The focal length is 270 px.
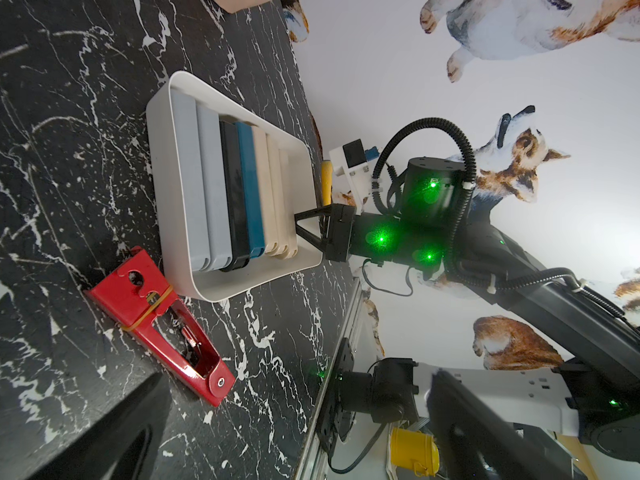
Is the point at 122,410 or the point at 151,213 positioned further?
the point at 151,213

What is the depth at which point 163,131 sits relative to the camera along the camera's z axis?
204 mm

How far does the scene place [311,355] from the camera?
1.492 feet

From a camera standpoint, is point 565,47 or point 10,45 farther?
point 565,47

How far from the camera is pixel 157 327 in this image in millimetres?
210

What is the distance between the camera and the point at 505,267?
0.951 ft

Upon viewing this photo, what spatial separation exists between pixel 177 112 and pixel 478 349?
0.844 m

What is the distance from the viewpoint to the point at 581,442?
1.179 ft

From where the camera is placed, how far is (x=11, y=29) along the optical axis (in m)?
0.145

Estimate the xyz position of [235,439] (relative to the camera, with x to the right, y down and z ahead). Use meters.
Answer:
(-0.089, 0.194, 0.277)

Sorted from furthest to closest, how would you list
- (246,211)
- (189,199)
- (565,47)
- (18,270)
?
(565,47), (246,211), (189,199), (18,270)

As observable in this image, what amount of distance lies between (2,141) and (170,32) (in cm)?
18.9

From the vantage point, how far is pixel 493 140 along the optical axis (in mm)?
564

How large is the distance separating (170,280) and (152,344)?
0.156ft

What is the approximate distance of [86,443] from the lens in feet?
0.199

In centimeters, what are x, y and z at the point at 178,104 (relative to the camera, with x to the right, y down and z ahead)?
(-11.6, -10.4, 20.9)

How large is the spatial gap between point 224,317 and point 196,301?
43mm
